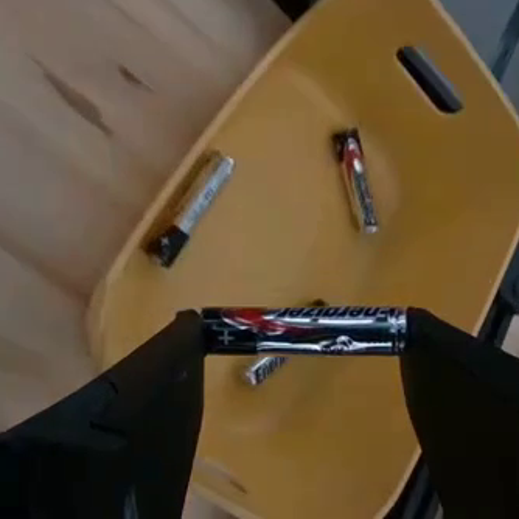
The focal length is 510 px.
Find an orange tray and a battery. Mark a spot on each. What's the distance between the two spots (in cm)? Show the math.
Orange tray: pixel (306, 446), depth ≈ 17.2 cm
Battery: pixel (165, 247), depth ≈ 17.0 cm
Offset across the image ≈ 8.3 cm
Depth offset = 17.2 - 17.0 = 0.2 cm
Total distance = sqrt(offset across the image^2 + depth offset^2) = sqrt(8.3^2 + 0.2^2) = 8.3 cm
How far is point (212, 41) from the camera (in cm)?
18.4
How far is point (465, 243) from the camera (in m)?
0.185
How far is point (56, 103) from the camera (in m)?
0.158
